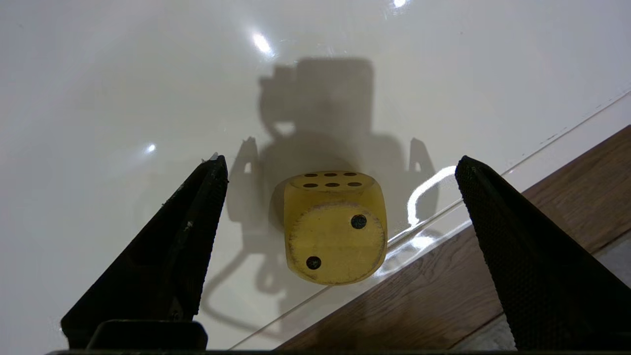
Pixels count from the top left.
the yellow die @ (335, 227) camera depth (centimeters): 15.2
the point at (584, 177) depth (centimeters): 61.6
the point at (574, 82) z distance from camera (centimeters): 17.7
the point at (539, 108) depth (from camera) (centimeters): 18.0
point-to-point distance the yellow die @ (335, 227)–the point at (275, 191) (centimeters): 5.8
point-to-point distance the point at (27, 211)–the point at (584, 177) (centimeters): 81.6
